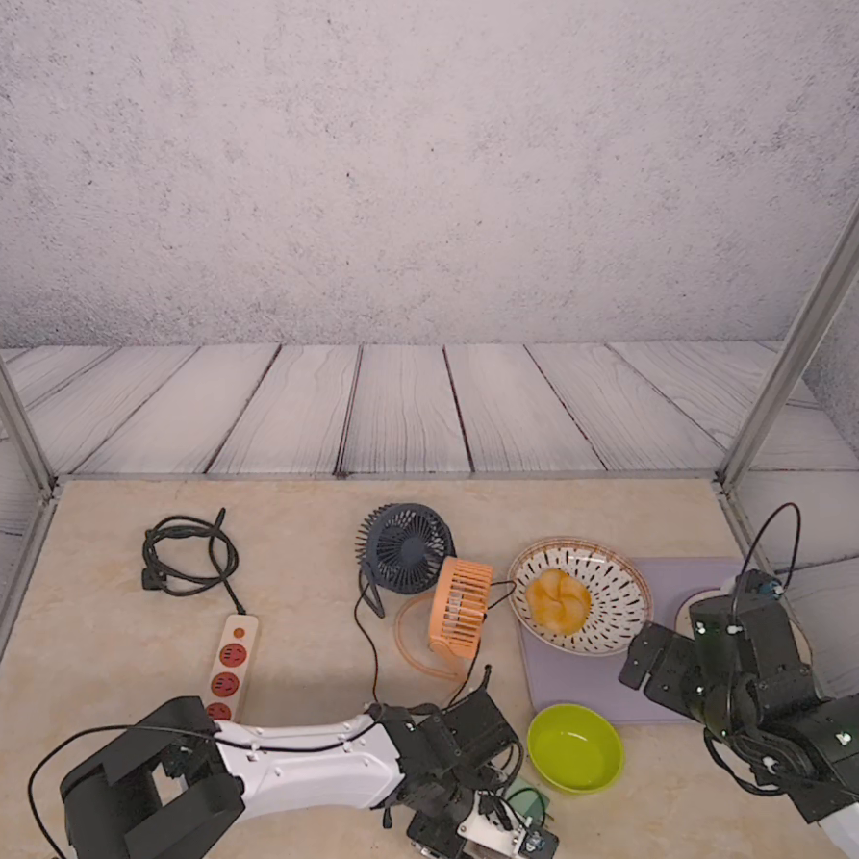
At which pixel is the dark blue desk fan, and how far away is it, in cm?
(402, 547), 101.9 cm
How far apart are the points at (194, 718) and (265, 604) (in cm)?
57.5
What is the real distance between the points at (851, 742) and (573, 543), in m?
0.623
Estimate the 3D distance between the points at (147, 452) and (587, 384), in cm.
72.8
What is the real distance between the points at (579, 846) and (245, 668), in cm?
46.3
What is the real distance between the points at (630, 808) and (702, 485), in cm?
60.1
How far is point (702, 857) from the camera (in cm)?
84.0
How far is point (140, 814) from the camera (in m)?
0.480
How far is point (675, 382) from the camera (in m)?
1.129
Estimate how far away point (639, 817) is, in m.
0.868
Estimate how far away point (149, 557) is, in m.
1.065
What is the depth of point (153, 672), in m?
1.006
